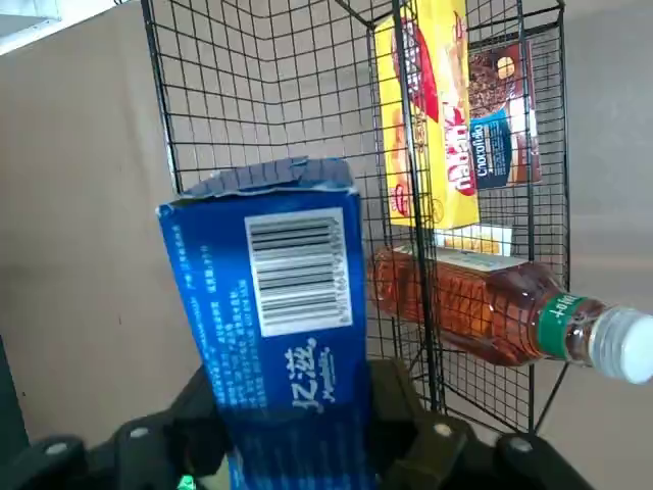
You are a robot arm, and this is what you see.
Depth reading at the spot at [286, 429]? Reply in plain English. About 4.3 inches.
How far back from the lens is the blue Oreo cookies near [272, 317]? Reply in plain English. The depth is 3.8 inches.
What's the camera's distance to the Oriental Leaf beverage near [500, 305]? Reply in plain English. It's about 10.6 inches away.
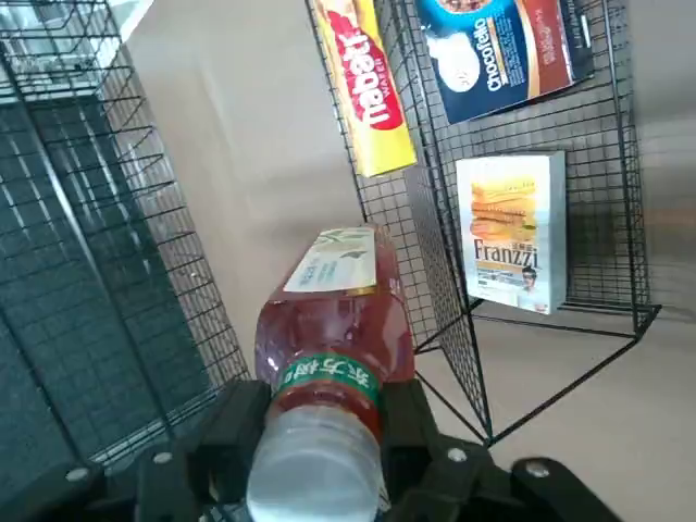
Depth reading at the spot at [220, 89]? Reply in plain English. About 32.2 inches.
How far back from the lens is the spot at [114, 385]? Reply in plain English. The depth is 58.6 inches.
What's the camera's distance to the spot at [597, 486]? Reply in plain English. It's about 20.2 inches away.
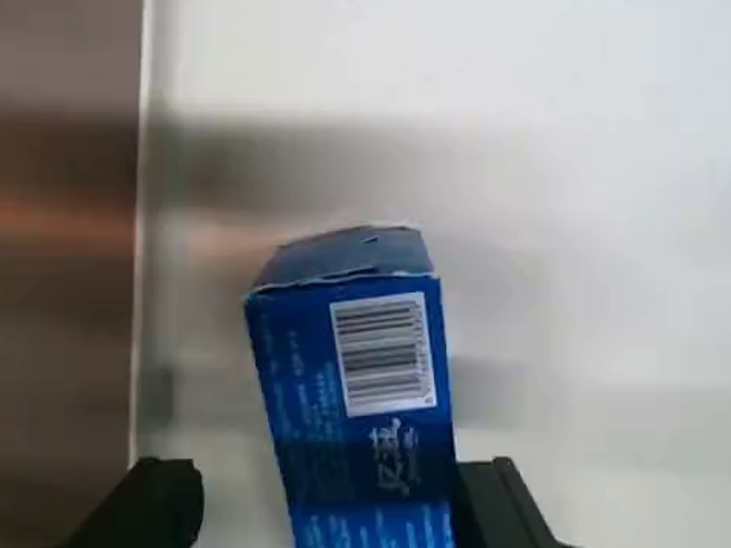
Depth reading at the Oreo packet near [360, 421]? Reply in plain English. About 6.6 inches.
How far back from the lens is the spot at [650, 150]? Reply in plain English. The depth is 7.9 inches.
What's the camera's distance to the spot at [80, 357]? Reply in plain English. It's about 9.3 inches away.
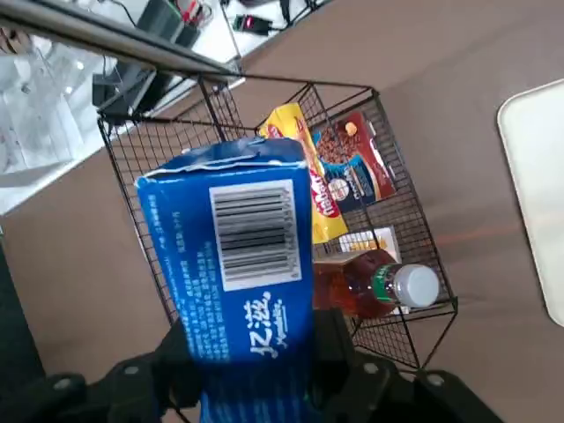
Depth reading at the packet near [239, 263]? Reply in plain English. About 3.8 inches.
How far back from the lens is the spot at [478, 259]? Reply in plain English. The depth is 22.9 inches.
What's the camera's distance to the spot at [80, 330]? Reply in plain English. It's about 46.0 inches away.
